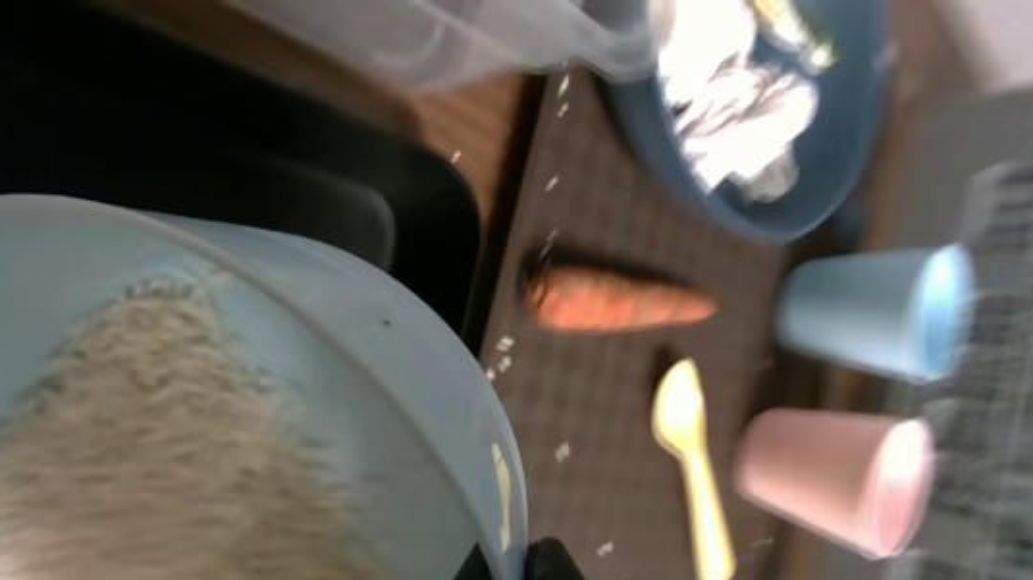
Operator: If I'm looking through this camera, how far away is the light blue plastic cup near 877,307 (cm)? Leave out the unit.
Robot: 34.4
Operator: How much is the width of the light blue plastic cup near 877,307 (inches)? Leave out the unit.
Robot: 2.8
